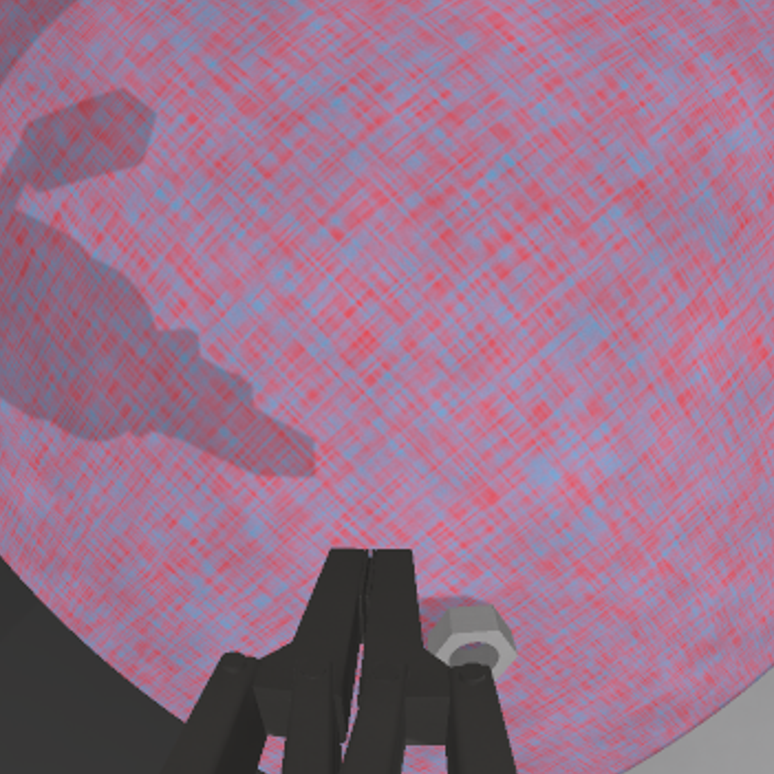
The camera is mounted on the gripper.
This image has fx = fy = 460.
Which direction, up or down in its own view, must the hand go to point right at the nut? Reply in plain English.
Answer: Down, toward the nut.
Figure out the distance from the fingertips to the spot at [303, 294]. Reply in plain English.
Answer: I estimate 91 mm.
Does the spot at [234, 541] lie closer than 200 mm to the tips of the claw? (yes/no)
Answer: Yes.
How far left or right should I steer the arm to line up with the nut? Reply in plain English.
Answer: From here, 34 mm right.
